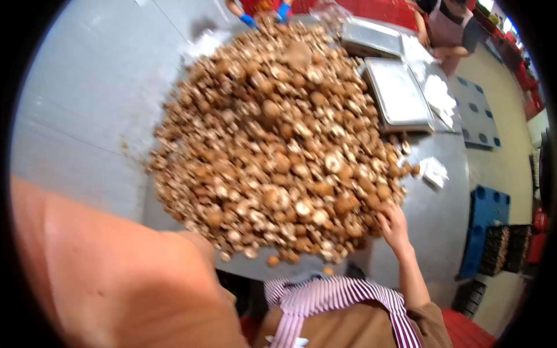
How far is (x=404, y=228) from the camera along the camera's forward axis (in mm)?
374

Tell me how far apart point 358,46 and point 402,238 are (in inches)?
33.47

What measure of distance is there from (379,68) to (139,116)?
1.26 meters

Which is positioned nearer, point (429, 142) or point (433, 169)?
point (433, 169)

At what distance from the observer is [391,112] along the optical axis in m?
0.55

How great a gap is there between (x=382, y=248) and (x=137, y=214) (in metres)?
1.27

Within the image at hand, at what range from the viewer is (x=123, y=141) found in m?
0.66

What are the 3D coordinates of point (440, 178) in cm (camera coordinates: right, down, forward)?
(64.9, 2.1, 51.8)

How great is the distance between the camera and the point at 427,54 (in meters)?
0.61

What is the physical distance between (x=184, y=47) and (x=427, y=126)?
59.00 inches

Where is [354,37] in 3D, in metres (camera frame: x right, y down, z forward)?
(0.359, -0.683, 0.646)

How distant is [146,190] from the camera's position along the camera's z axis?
830 mm

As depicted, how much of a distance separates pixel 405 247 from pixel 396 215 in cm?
9.3

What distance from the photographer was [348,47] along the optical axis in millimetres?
669

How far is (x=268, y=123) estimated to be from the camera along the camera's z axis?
0.64 m

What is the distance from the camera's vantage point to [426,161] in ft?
1.84

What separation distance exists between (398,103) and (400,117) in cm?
6.2

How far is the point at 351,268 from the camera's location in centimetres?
55.8

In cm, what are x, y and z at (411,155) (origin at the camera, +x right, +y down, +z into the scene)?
(54.2, -7.5, 60.5)
